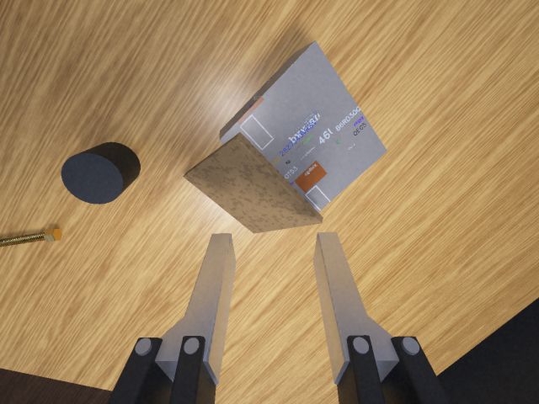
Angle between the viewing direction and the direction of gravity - 26 degrees
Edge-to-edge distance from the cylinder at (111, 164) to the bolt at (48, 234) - 5.1 cm
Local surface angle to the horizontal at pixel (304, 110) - 0 degrees
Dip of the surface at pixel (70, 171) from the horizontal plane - 0 degrees
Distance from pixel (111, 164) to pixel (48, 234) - 8.8 cm
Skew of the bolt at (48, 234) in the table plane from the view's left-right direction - 4 degrees
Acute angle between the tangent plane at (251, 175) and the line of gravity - 45 degrees
